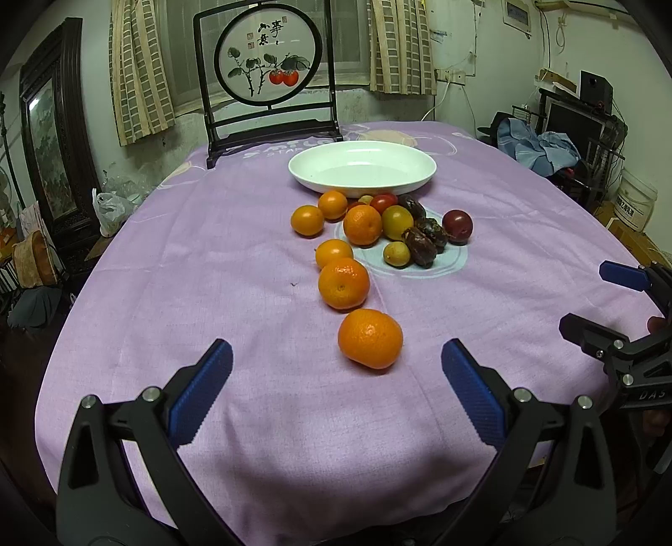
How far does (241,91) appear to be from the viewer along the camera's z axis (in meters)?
0.55

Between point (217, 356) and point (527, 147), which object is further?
point (527, 147)

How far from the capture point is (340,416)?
14.6 cm

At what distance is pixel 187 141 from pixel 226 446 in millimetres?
1419

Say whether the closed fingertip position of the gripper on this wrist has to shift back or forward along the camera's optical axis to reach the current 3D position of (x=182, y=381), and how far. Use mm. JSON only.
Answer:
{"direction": "back", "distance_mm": 59}

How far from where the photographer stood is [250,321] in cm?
21.5

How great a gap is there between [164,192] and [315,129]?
1.382 feet

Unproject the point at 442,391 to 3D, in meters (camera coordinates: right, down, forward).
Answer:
(0.073, 0.086, 0.152)

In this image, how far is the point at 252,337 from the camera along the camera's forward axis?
202 millimetres

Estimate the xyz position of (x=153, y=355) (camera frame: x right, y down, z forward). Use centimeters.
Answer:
(-16.6, 8.1, 18.2)

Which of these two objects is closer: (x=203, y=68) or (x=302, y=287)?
(x=302, y=287)

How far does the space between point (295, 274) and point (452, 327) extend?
0.16 meters

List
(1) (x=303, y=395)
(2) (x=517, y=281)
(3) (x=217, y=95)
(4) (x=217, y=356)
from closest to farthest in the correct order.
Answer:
1. (4) (x=217, y=356)
2. (1) (x=303, y=395)
3. (2) (x=517, y=281)
4. (3) (x=217, y=95)

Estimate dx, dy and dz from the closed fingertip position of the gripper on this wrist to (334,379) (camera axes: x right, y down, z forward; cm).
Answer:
(0.0, 4.5, 3.9)

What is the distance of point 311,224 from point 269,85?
0.50 m

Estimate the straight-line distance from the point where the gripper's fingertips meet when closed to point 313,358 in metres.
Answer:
0.07

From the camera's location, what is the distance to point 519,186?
1.320 feet

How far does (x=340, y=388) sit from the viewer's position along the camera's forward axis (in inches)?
6.45

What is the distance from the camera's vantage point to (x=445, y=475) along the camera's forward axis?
10.5 centimetres

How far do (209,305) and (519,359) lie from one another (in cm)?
28.1

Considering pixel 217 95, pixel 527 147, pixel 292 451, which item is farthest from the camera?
pixel 217 95

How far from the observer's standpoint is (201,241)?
314mm

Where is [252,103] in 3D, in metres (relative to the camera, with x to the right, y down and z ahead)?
(-0.224, -0.439, 0.568)

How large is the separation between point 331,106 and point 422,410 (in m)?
0.69

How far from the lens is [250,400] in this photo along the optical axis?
0.16 meters

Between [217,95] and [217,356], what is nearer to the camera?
[217,356]

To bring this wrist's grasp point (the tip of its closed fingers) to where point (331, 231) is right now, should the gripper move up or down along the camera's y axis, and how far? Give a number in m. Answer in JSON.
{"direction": "up", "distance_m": 0.077}
